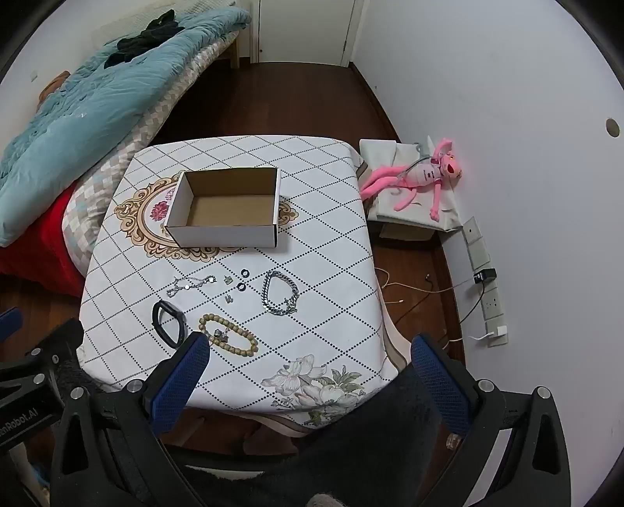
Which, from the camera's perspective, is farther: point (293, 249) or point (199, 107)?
point (199, 107)

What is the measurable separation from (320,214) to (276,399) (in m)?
0.326

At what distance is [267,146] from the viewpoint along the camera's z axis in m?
0.505

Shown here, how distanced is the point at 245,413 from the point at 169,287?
24.7cm

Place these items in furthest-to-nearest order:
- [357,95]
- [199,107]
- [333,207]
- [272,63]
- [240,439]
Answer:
[272,63]
[357,95]
[199,107]
[240,439]
[333,207]

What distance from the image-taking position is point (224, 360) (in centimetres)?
32.2

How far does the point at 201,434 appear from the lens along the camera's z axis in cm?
58.2

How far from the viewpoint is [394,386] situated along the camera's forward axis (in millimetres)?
329

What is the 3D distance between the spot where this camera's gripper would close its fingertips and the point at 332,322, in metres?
0.242

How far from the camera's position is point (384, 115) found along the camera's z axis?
1276 millimetres

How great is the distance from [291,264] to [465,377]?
342mm

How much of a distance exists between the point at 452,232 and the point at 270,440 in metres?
0.915

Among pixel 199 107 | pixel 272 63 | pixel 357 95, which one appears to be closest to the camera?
pixel 199 107

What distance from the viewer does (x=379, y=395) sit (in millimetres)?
323

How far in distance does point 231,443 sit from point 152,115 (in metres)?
1.095

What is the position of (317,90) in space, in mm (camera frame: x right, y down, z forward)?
(50, -1296, 1443)

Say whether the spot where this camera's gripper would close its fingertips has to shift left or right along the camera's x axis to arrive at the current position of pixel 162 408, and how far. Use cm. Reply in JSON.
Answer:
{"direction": "left", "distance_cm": 5.2}

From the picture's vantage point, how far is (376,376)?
1.093 feet

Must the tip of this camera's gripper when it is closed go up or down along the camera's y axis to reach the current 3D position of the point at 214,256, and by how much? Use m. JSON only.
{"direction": "up", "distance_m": 0.052}

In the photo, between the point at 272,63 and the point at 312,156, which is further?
the point at 272,63

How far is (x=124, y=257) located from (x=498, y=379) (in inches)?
41.04

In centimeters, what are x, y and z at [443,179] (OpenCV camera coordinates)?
(49.8, -31.8, 76.4)

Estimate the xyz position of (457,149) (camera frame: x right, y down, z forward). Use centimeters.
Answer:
(55.3, -43.2, 70.5)

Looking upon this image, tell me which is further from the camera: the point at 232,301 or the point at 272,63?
the point at 272,63

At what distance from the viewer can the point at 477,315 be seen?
0.671 meters

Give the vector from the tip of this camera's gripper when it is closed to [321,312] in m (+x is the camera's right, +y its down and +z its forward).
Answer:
(0.016, 0.037, 0.239)

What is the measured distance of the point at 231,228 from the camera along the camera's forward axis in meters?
0.343
